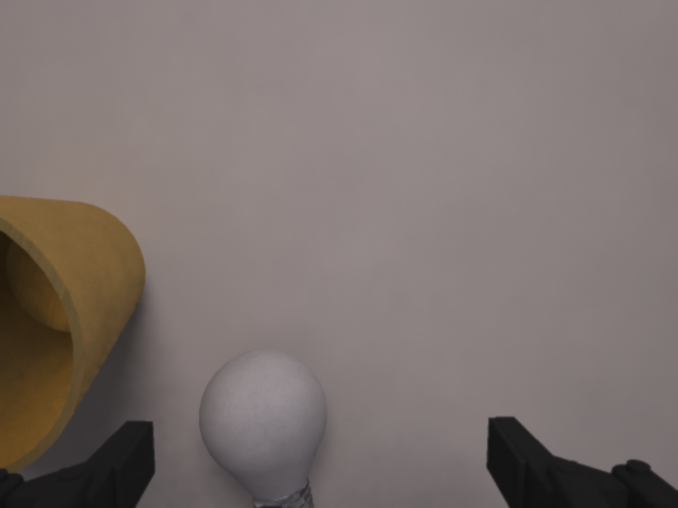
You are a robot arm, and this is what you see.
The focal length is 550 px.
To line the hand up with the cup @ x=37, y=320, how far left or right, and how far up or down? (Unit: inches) Left: 4.9in; up: 0.3in
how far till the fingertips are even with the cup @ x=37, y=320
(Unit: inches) Roughly 4.0in
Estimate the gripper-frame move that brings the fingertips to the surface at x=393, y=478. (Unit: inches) Right: 1.3in; down: 2.9in; forward: 4.3in
